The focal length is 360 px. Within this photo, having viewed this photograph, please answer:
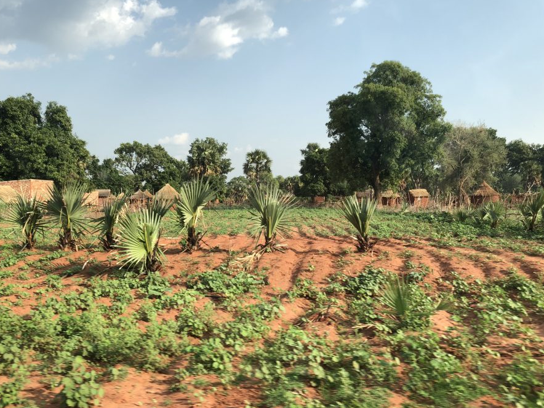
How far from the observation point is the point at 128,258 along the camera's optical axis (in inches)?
276

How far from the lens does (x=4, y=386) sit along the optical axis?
3.47m

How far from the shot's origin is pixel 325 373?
3858mm

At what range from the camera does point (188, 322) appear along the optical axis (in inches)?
205

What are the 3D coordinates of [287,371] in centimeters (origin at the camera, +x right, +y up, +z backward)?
(17, -182, -399)

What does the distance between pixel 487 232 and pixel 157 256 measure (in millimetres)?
11021

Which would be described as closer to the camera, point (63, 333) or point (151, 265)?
point (63, 333)

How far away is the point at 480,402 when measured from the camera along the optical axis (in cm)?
330

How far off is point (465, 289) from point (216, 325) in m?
4.45

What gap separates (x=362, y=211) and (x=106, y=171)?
50400 millimetres

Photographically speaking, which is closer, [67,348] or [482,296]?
[67,348]

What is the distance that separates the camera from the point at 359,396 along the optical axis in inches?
132

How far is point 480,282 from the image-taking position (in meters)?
6.71

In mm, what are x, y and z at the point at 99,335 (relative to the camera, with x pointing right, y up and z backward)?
(-2183, -1661, -4565)

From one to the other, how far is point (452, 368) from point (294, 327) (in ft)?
6.66

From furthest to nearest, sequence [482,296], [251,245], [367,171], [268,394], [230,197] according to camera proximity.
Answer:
[230,197], [367,171], [251,245], [482,296], [268,394]

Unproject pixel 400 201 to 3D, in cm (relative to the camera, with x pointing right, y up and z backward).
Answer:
(1332, 28, -3760)

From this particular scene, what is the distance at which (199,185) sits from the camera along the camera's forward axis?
8083 mm

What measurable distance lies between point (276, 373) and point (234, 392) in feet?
1.66

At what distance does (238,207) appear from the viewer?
3351 centimetres

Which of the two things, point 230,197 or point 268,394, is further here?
point 230,197

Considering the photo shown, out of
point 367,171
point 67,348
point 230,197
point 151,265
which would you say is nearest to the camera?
point 67,348

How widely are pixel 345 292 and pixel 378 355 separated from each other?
237 cm
